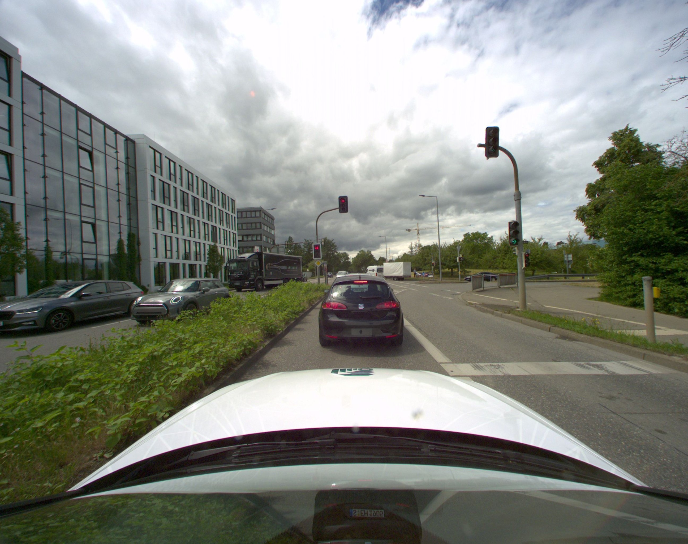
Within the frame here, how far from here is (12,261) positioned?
14.1 m

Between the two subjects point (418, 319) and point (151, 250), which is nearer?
point (418, 319)

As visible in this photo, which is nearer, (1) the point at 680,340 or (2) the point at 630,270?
(1) the point at 680,340

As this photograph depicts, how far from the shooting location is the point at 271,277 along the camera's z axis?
24.3 metres

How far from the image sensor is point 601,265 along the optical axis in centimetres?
1115

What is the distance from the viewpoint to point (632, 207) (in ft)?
32.3

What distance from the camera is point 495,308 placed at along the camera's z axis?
890 centimetres

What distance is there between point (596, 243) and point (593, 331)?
37.4ft

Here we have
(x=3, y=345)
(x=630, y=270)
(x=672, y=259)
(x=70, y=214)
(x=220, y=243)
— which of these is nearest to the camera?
(x=3, y=345)

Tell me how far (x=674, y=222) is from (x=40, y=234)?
38.3 m

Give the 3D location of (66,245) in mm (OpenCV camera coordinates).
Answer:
(-24959, -2153, 22733)

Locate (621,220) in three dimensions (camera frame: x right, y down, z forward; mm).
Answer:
(10792, -1944, 10188)

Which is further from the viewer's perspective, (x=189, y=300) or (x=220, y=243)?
(x=220, y=243)

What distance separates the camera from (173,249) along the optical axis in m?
35.0

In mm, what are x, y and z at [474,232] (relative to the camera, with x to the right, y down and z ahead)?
(31885, -9631, 65175)

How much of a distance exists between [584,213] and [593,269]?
10.9 meters

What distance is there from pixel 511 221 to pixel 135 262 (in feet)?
122

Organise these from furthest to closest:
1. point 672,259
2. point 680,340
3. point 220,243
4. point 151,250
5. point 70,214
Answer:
point 220,243 > point 151,250 > point 70,214 > point 672,259 > point 680,340

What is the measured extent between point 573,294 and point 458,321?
412 inches

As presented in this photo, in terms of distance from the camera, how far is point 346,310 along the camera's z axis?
4900 mm

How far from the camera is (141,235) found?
30.6m

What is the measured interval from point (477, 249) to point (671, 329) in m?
59.7

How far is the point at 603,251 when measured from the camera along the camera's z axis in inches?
439
